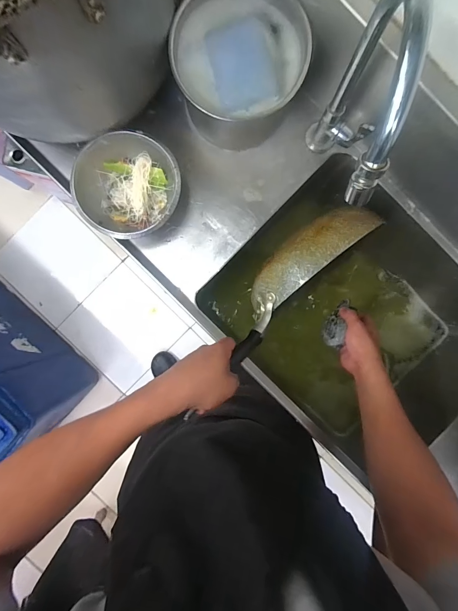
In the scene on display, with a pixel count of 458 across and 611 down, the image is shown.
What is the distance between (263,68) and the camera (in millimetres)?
389

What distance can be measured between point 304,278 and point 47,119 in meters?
0.401

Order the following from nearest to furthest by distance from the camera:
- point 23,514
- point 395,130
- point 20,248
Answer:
point 395,130 < point 23,514 < point 20,248

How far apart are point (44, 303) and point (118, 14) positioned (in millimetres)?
1231

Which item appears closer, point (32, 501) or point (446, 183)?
point (32, 501)

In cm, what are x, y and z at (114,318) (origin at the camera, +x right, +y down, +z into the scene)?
(-49.5, 5.5, 133.3)

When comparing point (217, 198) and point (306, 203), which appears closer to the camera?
point (217, 198)

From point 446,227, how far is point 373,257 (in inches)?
7.25

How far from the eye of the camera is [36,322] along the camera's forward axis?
1.197 metres

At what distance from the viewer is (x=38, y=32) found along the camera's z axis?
0.268m

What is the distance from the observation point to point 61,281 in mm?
1306

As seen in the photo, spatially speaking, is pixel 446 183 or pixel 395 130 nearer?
pixel 395 130

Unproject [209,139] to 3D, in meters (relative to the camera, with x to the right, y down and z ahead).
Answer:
(-0.032, -0.266, 0.496)

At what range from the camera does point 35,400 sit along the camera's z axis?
87.1 centimetres

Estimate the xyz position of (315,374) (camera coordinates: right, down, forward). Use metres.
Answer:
(0.195, 0.154, 0.691)

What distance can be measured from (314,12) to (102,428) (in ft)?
1.876

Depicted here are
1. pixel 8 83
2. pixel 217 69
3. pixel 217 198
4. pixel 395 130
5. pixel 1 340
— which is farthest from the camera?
pixel 1 340

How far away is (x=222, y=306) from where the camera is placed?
2.252 ft

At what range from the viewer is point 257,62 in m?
0.386

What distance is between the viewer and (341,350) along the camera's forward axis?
0.588 m

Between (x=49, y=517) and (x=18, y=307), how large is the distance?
109.5cm

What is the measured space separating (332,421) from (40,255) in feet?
4.138

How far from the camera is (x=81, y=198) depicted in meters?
0.448
